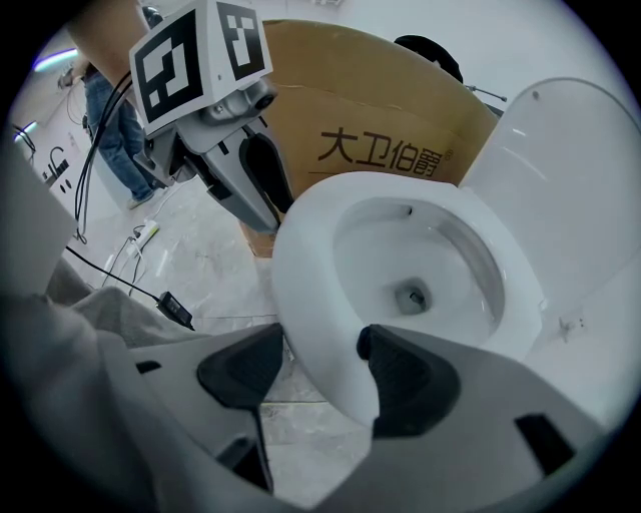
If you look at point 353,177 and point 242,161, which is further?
point 353,177

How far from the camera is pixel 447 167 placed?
1.120ft

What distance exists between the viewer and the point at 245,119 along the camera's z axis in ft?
0.319

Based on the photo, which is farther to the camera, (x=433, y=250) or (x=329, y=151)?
(x=433, y=250)

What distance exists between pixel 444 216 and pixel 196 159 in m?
0.386

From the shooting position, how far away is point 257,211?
115 mm

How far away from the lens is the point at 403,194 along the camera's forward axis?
22.8 cm

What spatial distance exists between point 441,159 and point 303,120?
15.02 inches

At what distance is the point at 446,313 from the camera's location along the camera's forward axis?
275 mm

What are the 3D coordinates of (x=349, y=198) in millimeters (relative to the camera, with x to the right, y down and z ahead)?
(27, -56, 152)

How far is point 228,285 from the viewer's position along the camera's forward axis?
0.509 meters

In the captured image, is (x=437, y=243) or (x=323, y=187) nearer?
(x=323, y=187)

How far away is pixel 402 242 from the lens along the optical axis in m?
0.342

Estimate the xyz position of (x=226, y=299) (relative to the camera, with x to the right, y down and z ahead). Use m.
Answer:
(-0.348, 0.169, 0.481)

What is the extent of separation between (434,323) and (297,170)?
18.31 inches

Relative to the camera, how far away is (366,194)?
15.9cm

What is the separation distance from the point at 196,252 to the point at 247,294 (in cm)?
33.7
